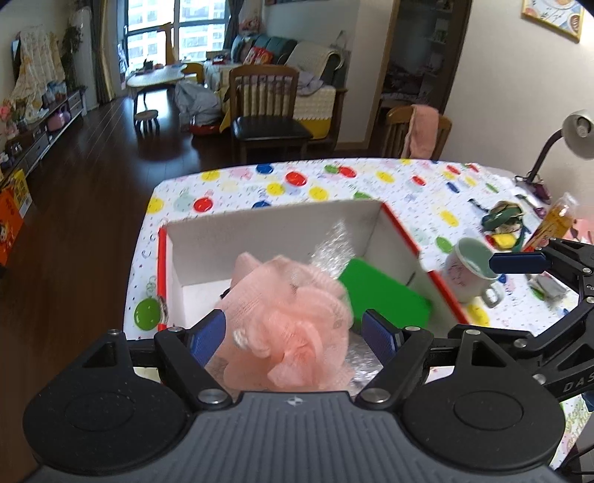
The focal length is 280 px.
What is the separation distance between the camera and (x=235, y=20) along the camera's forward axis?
3.248 m

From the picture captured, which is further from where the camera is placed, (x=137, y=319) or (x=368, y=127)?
(x=368, y=127)

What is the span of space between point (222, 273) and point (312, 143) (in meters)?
1.907

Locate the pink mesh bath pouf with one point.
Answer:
[286, 323]

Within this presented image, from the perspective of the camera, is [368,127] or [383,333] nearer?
[383,333]

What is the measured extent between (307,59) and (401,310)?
7.382ft

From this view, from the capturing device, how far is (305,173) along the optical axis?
1.875ft

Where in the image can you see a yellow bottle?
[555, 219]

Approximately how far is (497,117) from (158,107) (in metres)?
3.429

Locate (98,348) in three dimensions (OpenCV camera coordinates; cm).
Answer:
(-6.8, 3.5, 7.5)

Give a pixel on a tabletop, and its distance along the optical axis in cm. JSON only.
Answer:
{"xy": [408, 189], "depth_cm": 57.6}

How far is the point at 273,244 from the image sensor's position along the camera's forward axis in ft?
1.132

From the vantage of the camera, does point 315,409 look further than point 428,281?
No

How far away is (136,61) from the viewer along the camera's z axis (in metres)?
3.257

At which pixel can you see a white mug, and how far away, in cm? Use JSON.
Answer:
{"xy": [469, 275], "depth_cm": 32.5}

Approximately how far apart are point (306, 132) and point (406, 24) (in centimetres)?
303.5

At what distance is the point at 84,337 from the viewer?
36.25 inches

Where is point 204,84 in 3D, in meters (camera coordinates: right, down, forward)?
(-1.302, -2.372, 3.394)

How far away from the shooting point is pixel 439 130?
3.795 ft

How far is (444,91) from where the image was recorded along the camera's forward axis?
2262mm

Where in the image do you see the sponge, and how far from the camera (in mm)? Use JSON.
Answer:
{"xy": [382, 297], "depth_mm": 271}

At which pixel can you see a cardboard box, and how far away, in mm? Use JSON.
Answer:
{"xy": [267, 222], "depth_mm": 320}

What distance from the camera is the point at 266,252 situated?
1.147ft
